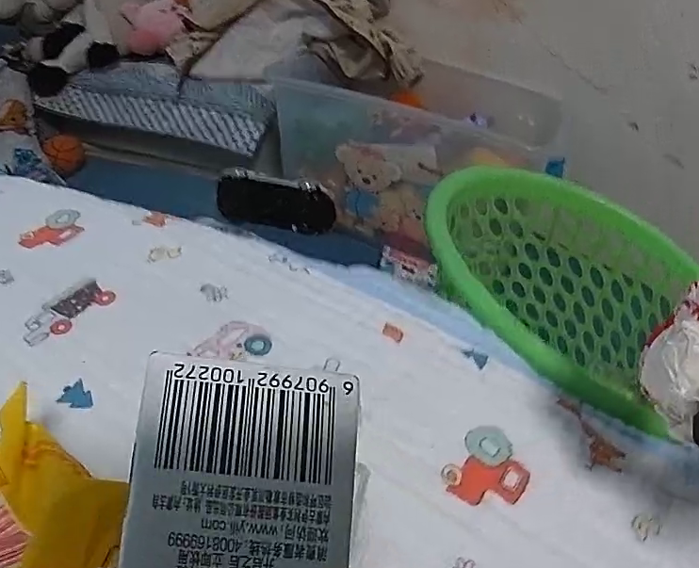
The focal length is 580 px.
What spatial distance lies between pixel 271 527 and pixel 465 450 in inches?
6.19

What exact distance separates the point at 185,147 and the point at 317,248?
0.350 metres

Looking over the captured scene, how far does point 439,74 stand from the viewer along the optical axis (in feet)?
3.281

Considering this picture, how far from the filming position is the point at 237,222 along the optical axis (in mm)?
928

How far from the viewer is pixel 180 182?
3.442 feet

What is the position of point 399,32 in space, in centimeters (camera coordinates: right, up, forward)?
(11.3, 46.7, 100.4)

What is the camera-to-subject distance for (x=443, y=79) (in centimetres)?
100.1

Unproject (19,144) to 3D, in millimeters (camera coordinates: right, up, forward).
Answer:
(-589, 298, 950)

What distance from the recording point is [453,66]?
98.9 cm

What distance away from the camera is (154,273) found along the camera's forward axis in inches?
11.95

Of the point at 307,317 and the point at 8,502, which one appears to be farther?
the point at 307,317

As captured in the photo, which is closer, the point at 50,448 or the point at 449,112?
the point at 50,448

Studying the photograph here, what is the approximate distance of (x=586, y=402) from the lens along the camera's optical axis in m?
0.270

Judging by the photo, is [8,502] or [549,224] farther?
[549,224]

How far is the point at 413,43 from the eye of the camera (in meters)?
1.005

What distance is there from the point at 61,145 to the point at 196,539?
1.155m

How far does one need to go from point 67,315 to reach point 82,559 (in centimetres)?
17.4

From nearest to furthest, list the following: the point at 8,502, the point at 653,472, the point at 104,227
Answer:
1. the point at 8,502
2. the point at 653,472
3. the point at 104,227

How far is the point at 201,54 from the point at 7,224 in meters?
0.755

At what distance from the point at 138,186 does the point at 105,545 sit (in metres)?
0.992

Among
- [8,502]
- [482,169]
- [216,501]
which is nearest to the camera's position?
[216,501]

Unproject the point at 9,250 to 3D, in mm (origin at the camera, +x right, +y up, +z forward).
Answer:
(-203, 30, 314)

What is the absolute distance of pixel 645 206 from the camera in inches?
37.46
